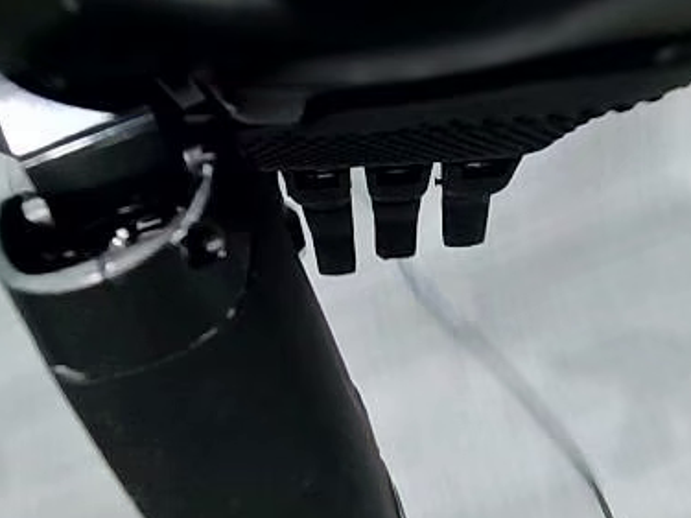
Would the spot at 85,360 be farther from the viewpoint than the spot at 463,362?
Answer: no
Estimate the true distance between the spot at 85,360 and the spot at 199,391. Give it in millimeters.
Answer: 13
distance from the spot at 483,463 to the spot at 502,306 (millimeters)?
Answer: 208
What's the z-distance of the spot at 502,306 from the camera (millimeters)?
Answer: 742
Depth to the spot at 483,463, please. Give it in millimeters.
Answer: 643
From the camera, how far is the spot at 199,391 (millimeters)?
Answer: 62
